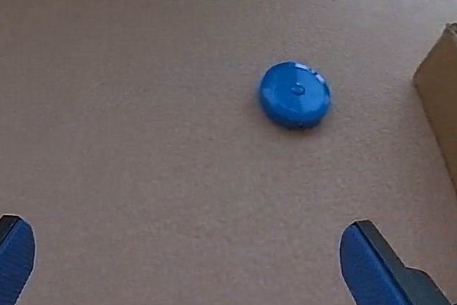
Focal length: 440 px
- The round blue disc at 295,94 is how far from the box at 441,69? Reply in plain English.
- The distance separating the box at 441,69 and the round blue disc at 295,94 is roughly 11.8 centimeters.
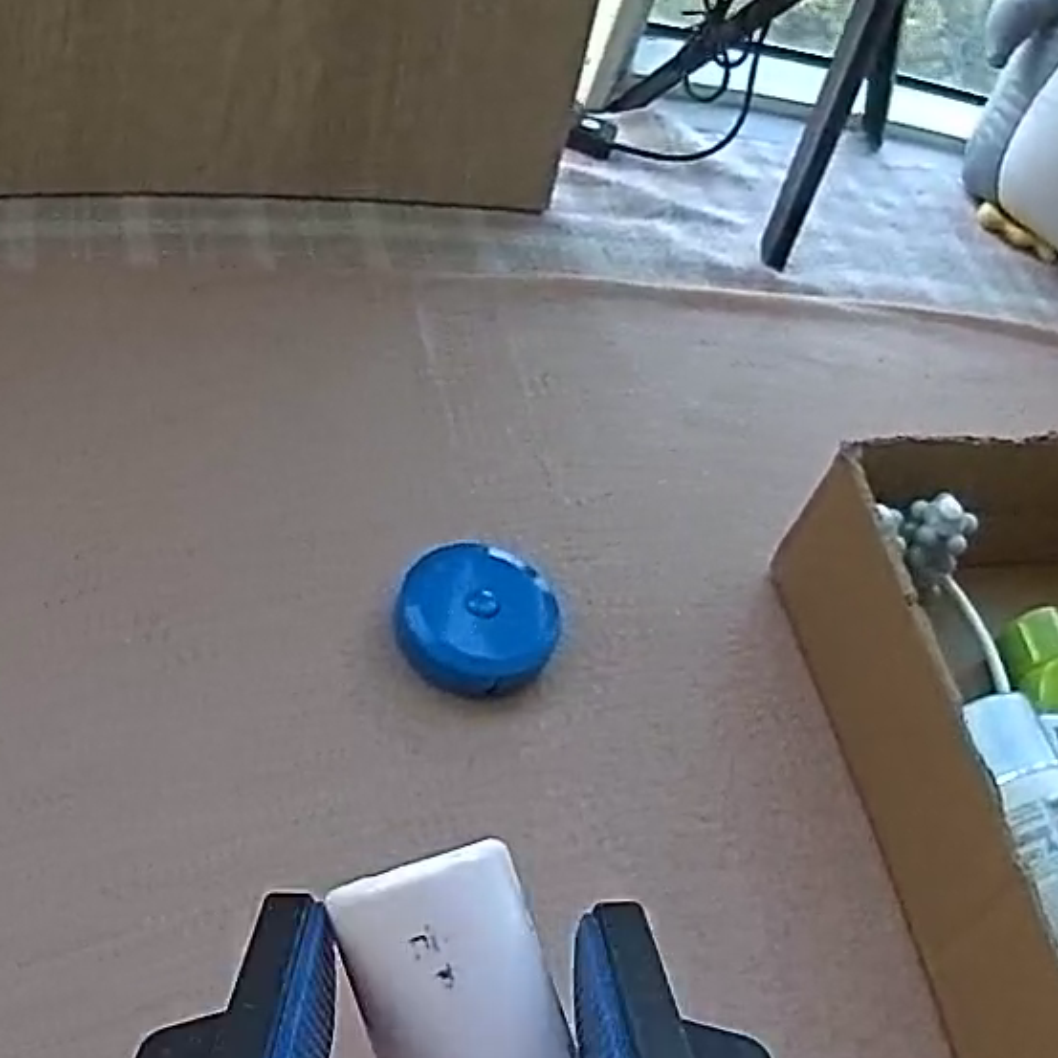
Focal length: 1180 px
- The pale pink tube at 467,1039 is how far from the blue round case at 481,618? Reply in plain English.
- The distance separating the blue round case at 481,618 and the pale pink tube at 467,1039 is roughly 24.0 centimeters.
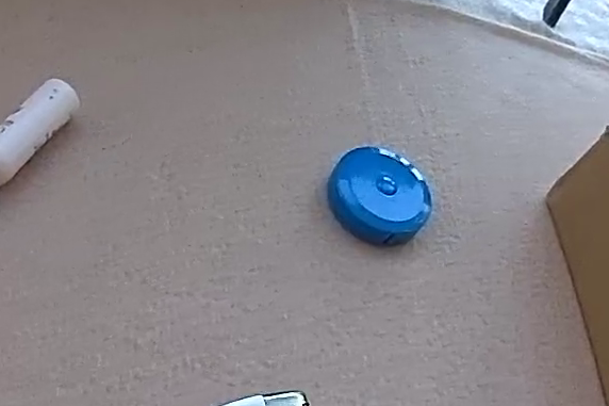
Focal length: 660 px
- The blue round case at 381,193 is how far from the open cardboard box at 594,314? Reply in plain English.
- The distance separating the open cardboard box at 594,314 and the blue round case at 381,193 is roughly 13.2 centimeters.
